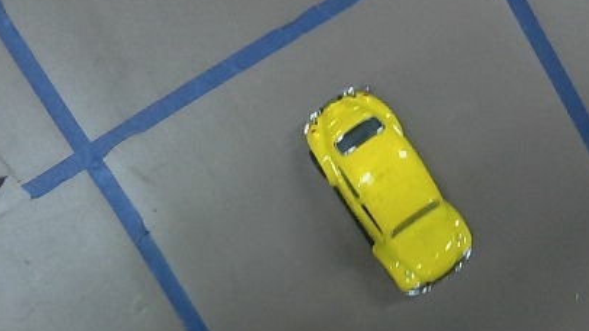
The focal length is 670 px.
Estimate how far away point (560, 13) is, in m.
0.361
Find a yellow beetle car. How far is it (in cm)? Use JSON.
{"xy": [418, 235], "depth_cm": 33.3}
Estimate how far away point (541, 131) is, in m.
0.366
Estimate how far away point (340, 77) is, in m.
0.357
